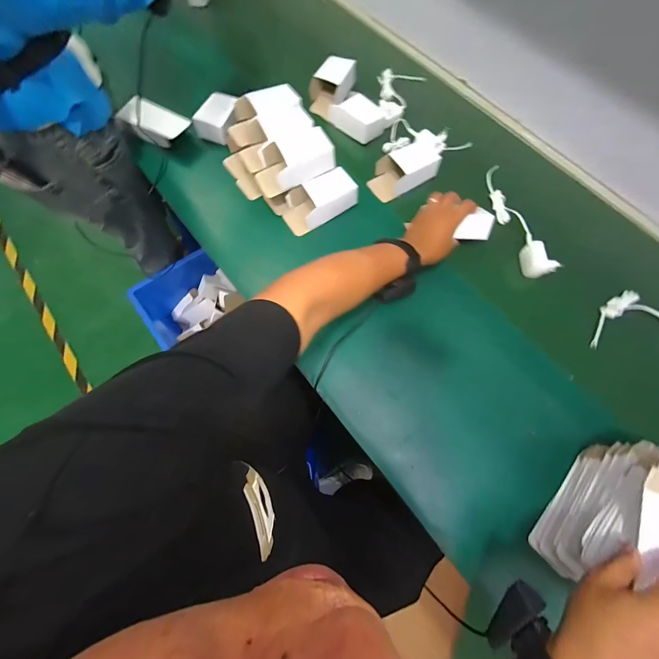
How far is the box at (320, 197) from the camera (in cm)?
55.8
